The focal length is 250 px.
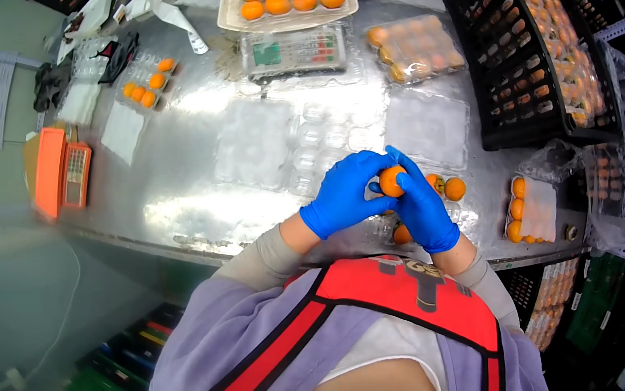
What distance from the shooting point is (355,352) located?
181 millimetres

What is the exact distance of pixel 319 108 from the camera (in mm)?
527

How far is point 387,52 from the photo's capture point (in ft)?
1.510

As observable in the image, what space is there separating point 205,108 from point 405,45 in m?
0.489

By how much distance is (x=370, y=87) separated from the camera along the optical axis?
0.508 m

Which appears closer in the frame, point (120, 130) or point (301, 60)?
point (301, 60)

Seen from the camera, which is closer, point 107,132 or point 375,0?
point 375,0

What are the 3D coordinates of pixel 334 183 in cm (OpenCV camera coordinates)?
(3.1, -1.8, 35.0)

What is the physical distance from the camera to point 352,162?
35.1 cm

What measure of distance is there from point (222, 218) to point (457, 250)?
1.609ft

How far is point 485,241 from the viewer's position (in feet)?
1.627

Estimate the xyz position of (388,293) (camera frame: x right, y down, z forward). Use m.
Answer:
(0.078, 0.099, 0.231)

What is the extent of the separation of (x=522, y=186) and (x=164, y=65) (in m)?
0.977

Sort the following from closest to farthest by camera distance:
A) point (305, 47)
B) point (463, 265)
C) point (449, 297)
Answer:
point (449, 297) → point (463, 265) → point (305, 47)

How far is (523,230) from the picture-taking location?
1.433 feet

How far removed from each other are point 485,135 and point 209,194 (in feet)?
2.191

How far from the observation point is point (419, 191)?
0.302m

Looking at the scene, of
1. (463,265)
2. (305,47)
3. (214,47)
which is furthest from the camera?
(214,47)

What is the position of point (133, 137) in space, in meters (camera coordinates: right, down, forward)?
(-0.497, -0.163, 0.550)

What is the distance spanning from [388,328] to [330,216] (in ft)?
0.569

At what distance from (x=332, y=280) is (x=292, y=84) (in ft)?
1.442

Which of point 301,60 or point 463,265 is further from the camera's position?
point 301,60

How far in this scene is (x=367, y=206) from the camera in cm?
34.4
